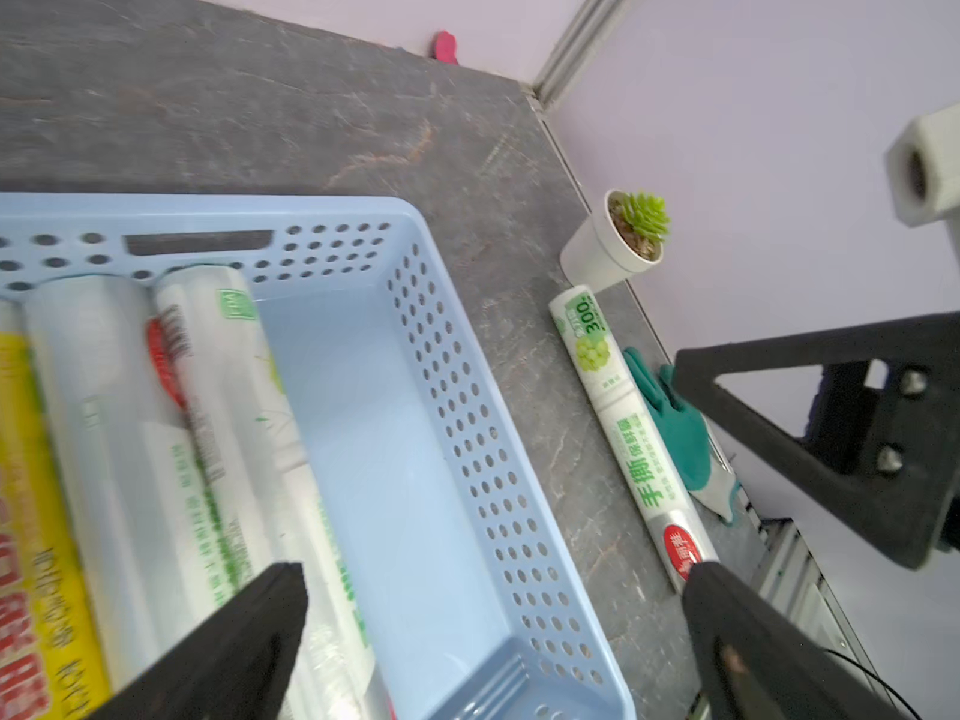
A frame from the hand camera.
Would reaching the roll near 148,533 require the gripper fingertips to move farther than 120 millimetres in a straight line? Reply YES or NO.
YES

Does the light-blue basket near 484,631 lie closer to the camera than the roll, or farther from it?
Farther

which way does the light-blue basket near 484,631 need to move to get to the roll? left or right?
Left

